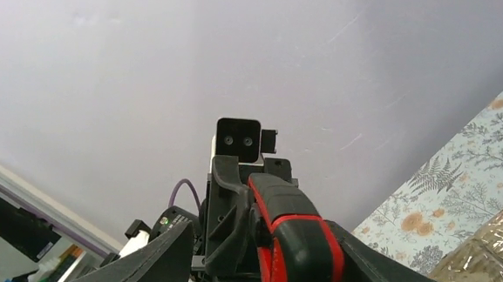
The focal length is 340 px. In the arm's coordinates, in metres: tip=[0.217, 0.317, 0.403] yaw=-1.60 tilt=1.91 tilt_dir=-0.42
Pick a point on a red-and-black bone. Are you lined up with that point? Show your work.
Red-and-black bone: pixel (301, 268)
Spot straight below the gripper: below the picture
Gap right in the picture: about 0.021 m
Gap up in the picture: about -0.051 m, after correcting for the viewing angle (in raw pixels, the point is above the landing spot)
Picture right, in the arm's axes = (cos(yaw), sin(yaw)) = (cos(-1.60), sin(-1.60)) = (-0.029, -1.000)
Picture up, in the arm's axes = (-sin(yaw), cos(yaw)) = (1.000, -0.029)
Move = gap right * picture right + gap up * picture up = 0.021 * (-0.029, -1.000) + (-0.051) * (1.000, -0.029) = (-0.052, -0.020) m
Target = tip + move = (0.217, 0.317) + (-0.052, -0.020) = (0.165, 0.297) m
Distance to move = sqrt((-0.052)^2 + (-0.020)^2) = 0.056 m
Lined up (within 0.02 m)? 0.056 >= 0.02, so no
